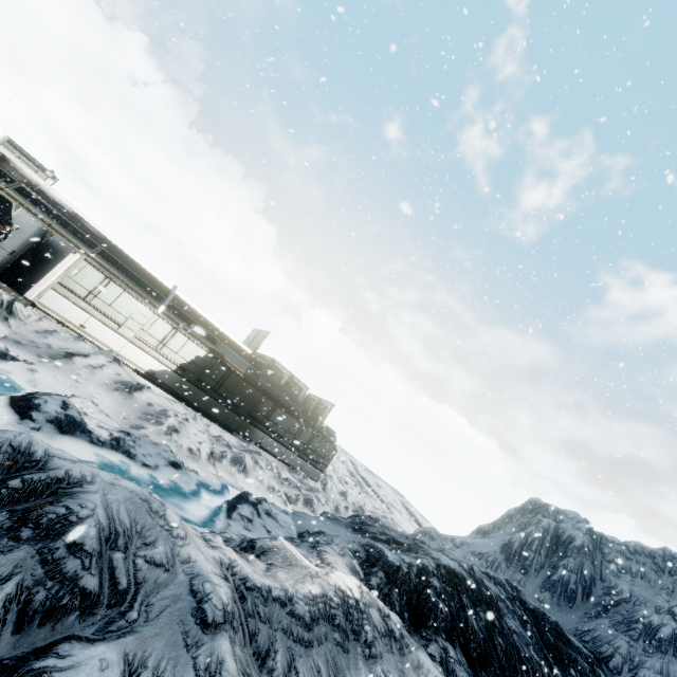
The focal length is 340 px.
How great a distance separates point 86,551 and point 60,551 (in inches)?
6.8

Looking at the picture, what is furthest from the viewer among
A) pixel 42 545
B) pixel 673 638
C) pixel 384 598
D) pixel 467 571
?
pixel 673 638

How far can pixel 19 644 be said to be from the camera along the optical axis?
7.37 ft

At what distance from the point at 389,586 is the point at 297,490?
27.8ft

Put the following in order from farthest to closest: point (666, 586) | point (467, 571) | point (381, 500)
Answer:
1. point (381, 500)
2. point (666, 586)
3. point (467, 571)

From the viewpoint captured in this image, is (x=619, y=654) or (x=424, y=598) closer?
(x=424, y=598)

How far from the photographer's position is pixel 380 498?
134ft

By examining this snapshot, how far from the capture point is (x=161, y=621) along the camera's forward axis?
279cm

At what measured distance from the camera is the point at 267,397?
2017cm

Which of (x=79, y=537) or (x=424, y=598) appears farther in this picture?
(x=424, y=598)

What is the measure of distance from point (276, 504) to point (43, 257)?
14515mm

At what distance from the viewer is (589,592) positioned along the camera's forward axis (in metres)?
23.6

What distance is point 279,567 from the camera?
520 cm

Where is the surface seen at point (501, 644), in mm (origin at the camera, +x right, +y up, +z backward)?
(5530, -10361, -11453)

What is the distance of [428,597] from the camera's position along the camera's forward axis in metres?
10.2

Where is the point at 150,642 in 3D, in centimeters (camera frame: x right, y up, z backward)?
(-144, -234, -260)

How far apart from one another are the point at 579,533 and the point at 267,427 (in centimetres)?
2623

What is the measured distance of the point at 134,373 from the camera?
1620 centimetres

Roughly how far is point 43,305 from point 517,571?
33824mm

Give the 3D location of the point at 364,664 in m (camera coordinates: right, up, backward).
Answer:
(0.35, -4.38, -4.54)

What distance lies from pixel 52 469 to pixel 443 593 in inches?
467

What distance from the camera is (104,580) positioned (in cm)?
281

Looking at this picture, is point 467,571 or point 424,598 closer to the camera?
point 424,598
